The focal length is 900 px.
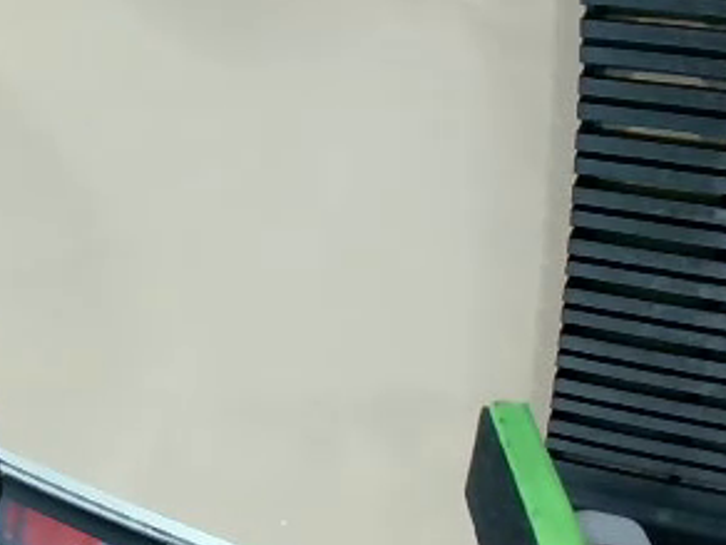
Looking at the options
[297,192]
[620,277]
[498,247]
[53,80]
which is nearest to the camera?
[620,277]

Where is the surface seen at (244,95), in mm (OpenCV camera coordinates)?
(-41, -62, 308)

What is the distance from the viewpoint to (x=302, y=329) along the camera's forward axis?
1.118 feet

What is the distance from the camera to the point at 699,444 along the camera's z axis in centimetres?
26.4

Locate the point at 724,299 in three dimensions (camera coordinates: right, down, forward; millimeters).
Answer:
(104, 10, 243)

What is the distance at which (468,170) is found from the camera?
28.6 cm

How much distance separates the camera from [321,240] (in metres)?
0.320

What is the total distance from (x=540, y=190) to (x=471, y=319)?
0.181 ft

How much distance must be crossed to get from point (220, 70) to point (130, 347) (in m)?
0.142

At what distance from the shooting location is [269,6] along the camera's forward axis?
289 millimetres

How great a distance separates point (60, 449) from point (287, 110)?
242mm

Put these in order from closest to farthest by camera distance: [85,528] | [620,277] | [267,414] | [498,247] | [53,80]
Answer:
[620,277]
[498,247]
[53,80]
[267,414]
[85,528]

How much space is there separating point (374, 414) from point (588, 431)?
93 mm

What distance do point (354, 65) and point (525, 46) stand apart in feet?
0.192

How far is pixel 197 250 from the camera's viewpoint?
347 millimetres

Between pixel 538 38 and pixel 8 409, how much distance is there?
1.120 ft

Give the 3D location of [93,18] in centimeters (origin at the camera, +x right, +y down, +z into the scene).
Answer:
(-10.3, -9.7, 32.1)

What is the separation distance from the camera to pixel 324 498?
374 mm

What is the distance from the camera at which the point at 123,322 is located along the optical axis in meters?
0.382

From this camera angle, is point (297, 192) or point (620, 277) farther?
point (297, 192)

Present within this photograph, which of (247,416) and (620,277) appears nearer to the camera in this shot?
(620,277)

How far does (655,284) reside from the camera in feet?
0.824

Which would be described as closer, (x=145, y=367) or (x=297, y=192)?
(x=297, y=192)
